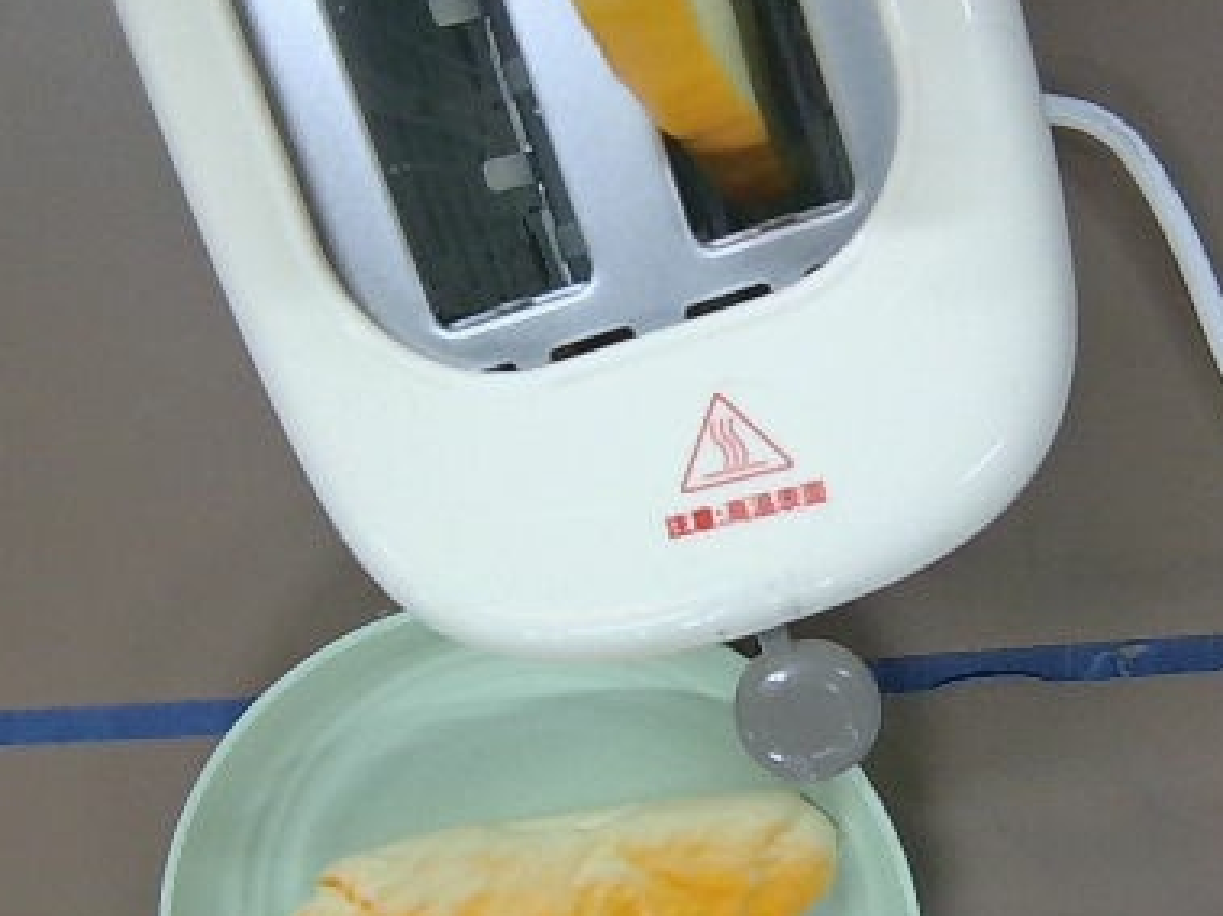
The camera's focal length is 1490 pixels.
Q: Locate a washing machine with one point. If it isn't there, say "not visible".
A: not visible
Q: At which pixel can you see the rounded white plastic two-slot toaster, and how far away, in inches? If it isn't there, say "not visible".
A: column 640, row 420, 9 inches
Q: Give a pixel on a pale green round plate, and its distance along the optical axis in inches. If it isn't there, say "not visible".
A: column 350, row 746, 16 inches
